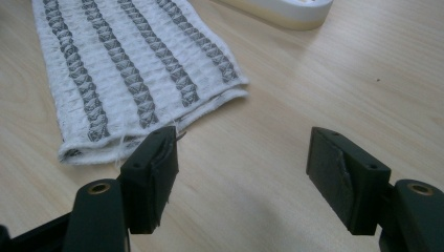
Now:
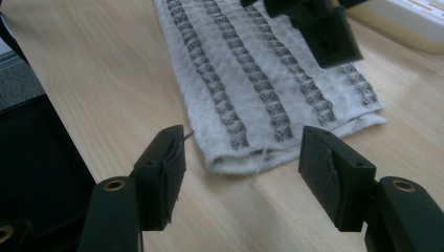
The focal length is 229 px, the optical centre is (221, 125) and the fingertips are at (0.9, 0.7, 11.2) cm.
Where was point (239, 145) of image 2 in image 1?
[101, 137]
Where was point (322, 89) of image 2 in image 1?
[190, 75]
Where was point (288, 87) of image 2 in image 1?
[159, 77]
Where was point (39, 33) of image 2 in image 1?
out of view
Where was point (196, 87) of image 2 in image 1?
[66, 90]
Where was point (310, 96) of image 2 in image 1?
[180, 82]
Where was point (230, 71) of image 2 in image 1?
[104, 71]
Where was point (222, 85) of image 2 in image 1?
[94, 85]
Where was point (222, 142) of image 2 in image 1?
[78, 135]
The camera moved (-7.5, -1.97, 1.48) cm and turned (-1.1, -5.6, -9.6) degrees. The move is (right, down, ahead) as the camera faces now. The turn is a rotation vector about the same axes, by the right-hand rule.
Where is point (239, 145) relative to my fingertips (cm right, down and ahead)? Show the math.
In image 1: (101, 137)
Lens distortion: small
Without the rotation = (101, 137) rotated by (1.1, 5.6, 9.6) degrees = (128, 115)
Disparity in x = 128 - 239 = -111 px
Pixels from centre = 128 - 221 = -93 px
Depth = (focal length * move right - pixels from centre * move ahead) / disparity = (229 * (-7.5) - (-93) * 1.48) / (-111) = (-1717.5 - (-137.64)) / (-111) = -1579.86 / (-111) = 14.2 cm
Right of the camera = (x - centre x) * depth / focal length = (239 - 221) * 14.2 / 229 = 1.1 cm
Down from the camera = (y - centre y) * depth / focal length = (145 - 125) * 14.2 / 229 = 1.2 cm
Offset = (right, down, depth) - fingertips = (1.1, 1.2, 14.2) - (0.9, 0.7, 11.2) = (0.2, 0.5, 3.0) cm
Between the fingers? no
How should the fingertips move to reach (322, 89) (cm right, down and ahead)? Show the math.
In image 1: (190, 75)
Lens distortion: small
Without the rotation = (190, 75) rotated by (1.1, 5.6, 9.6) degrees = (221, 68)
Disparity in x = 221 - 322 = -101 px
Pixels from centre = 221 - 221 = 0 px
Depth = (focal length * move right - pixels from centre * move ahead) / disparity = (229 * (-7.5) - 0 * 1.48) / (-101) = (-1717.5 - 0) / (-101) = -1717.5 / (-101) = 17.0 cm
Right of the camera = (x - centre x) * depth / focal length = (322 - 221) * 17.0 / 229 = 7.5 cm
Down from the camera = (y - centre y) * depth / focal length = (89 - 125) * 17.0 / 229 = -2.7 cm
Offset = (right, down, depth) - fingertips = (7.5, -2.7, 17.0) - (0.9, 0.7, 11.2) = (6.6, -3.4, 5.8) cm
Between the fingers? no
